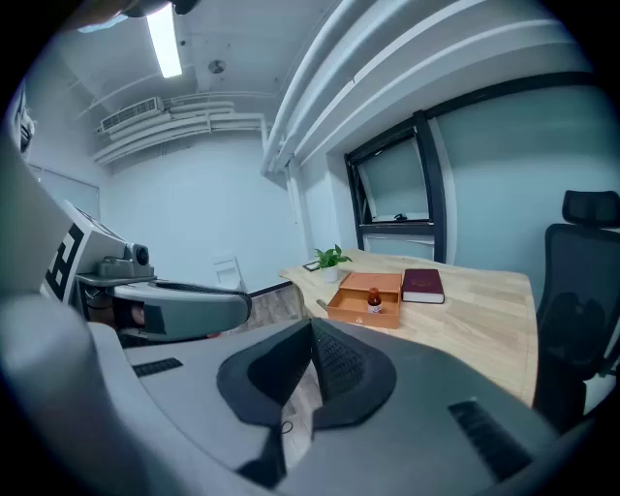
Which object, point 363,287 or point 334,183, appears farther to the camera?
point 334,183

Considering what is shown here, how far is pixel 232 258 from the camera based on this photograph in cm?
211.9

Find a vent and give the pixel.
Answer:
(132, 115)

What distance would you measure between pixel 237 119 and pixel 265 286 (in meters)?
2.706

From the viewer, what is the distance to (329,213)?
5.491ft

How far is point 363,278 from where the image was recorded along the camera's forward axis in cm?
62.3

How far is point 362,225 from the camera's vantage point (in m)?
1.627

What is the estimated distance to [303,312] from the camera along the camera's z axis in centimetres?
125.2

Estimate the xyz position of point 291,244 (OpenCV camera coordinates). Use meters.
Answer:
(-0.357, -0.054, 2.516)

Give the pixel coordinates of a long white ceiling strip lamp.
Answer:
(166, 41)

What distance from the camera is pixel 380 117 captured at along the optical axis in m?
0.830

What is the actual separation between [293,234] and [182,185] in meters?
1.962

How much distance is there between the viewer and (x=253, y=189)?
2.172 meters

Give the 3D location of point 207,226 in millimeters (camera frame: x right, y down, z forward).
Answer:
(-1570, -326, 1936)

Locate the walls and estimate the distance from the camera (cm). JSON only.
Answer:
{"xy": [193, 212], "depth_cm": 181.8}

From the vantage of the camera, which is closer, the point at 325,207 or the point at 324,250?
the point at 325,207

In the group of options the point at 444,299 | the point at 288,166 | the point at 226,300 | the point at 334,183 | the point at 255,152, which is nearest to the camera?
the point at 226,300

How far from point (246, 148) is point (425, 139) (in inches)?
96.27

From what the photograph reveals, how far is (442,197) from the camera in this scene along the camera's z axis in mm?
802

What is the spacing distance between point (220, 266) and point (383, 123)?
2.642 metres
